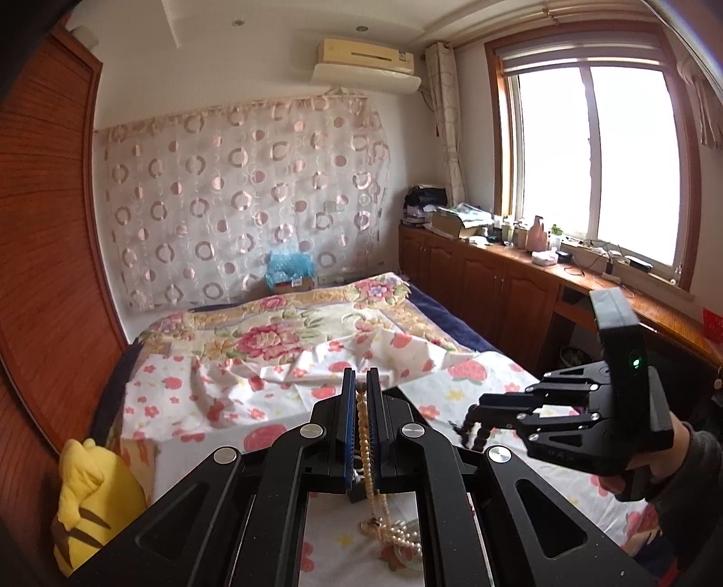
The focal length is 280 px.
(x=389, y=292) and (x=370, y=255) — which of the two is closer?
(x=389, y=292)

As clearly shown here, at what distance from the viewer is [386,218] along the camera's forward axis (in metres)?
2.274

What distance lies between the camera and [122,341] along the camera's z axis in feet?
3.080

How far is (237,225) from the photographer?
1834mm

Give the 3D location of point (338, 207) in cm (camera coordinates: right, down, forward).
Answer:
(-17.6, -77.9, 208.0)

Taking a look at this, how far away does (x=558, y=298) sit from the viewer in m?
1.139

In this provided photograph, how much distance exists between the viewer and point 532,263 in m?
1.294

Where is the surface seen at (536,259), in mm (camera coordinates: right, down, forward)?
(941, -257, 1263)

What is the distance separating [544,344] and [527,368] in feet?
0.650

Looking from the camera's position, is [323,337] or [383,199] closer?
[323,337]

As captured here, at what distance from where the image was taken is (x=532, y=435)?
158 millimetres

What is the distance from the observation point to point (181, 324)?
3.819 ft

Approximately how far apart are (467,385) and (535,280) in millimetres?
1105

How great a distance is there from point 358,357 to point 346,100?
194.8 cm

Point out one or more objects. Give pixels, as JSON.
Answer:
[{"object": "pearl necklace", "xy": [363, 433]}]

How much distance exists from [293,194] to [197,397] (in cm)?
161.9

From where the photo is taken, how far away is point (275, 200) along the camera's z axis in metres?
1.890

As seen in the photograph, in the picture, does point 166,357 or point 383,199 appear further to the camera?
point 383,199
